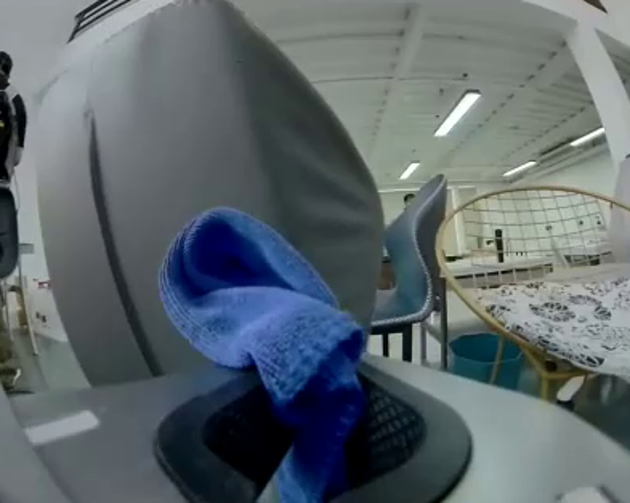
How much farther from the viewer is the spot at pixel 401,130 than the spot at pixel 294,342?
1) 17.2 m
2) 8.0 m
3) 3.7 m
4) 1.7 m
3
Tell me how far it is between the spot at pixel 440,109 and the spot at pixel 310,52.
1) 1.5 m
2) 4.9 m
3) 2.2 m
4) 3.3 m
3
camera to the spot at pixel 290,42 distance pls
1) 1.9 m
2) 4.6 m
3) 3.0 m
1
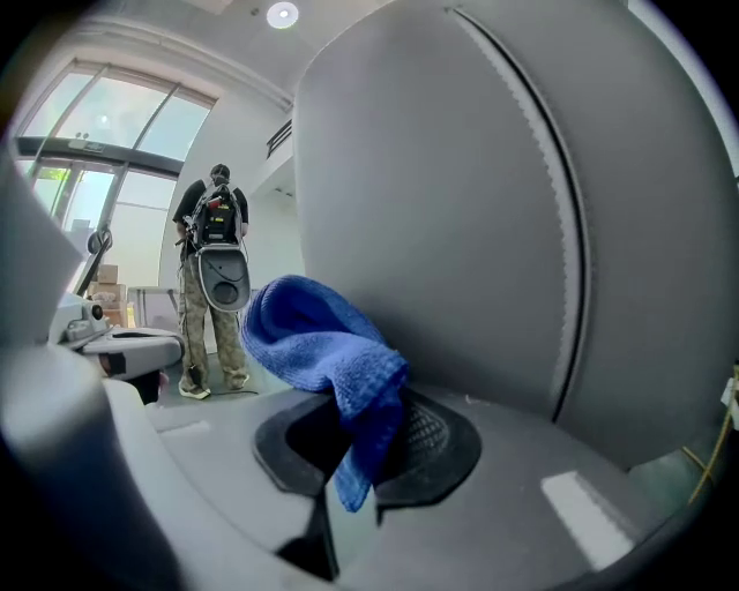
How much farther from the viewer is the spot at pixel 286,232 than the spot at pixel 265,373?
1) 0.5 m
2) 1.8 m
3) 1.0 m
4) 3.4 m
2
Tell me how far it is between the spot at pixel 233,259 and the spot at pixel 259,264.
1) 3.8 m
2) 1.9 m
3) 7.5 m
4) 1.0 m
2
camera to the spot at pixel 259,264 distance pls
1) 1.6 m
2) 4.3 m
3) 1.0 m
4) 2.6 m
4
